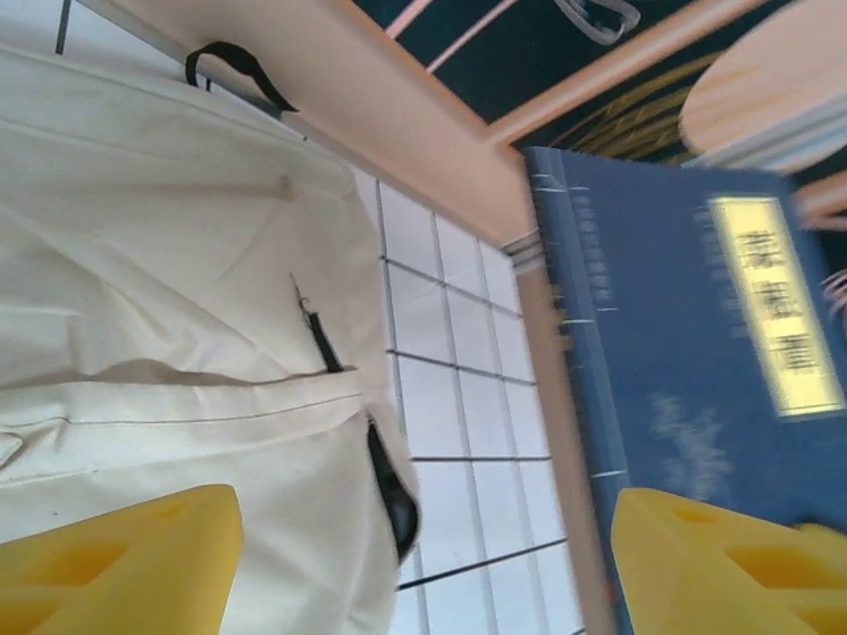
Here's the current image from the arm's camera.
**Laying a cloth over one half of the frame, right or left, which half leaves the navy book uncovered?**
Left.

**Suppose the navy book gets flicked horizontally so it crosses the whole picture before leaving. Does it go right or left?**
Left.

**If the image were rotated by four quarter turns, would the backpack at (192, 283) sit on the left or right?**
Left.

